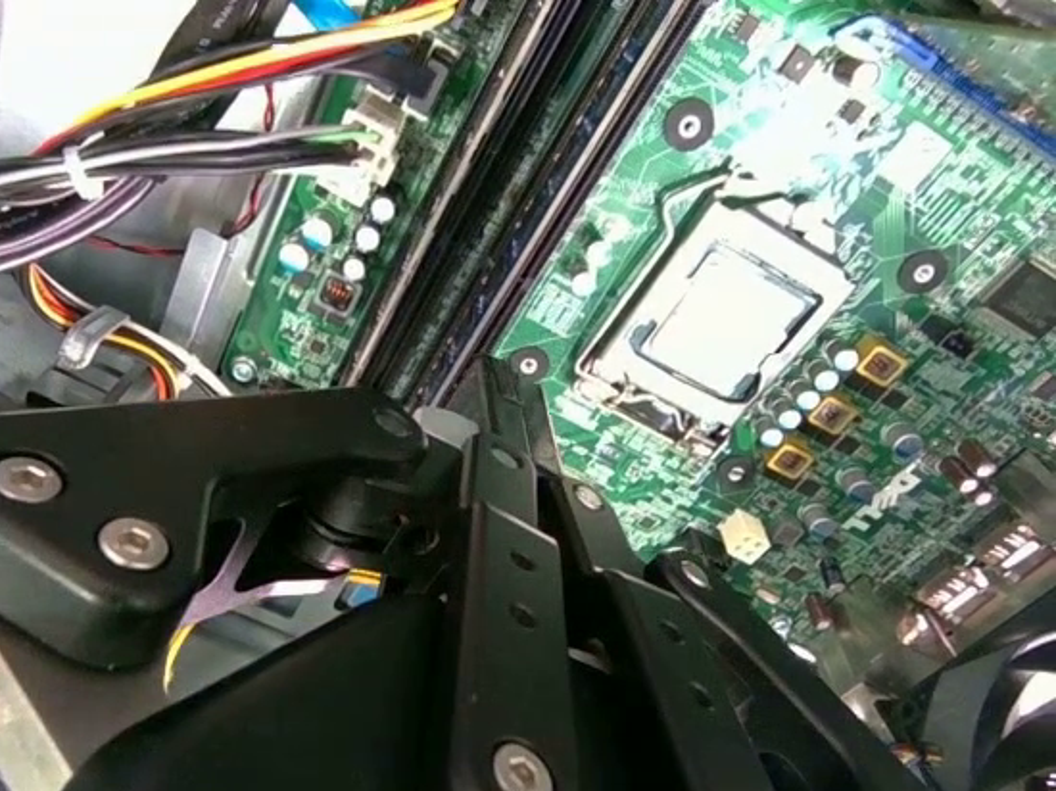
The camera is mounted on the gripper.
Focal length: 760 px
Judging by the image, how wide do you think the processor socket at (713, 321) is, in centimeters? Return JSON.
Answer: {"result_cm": 6.5}
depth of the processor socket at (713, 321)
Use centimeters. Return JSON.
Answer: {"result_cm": 20.5}
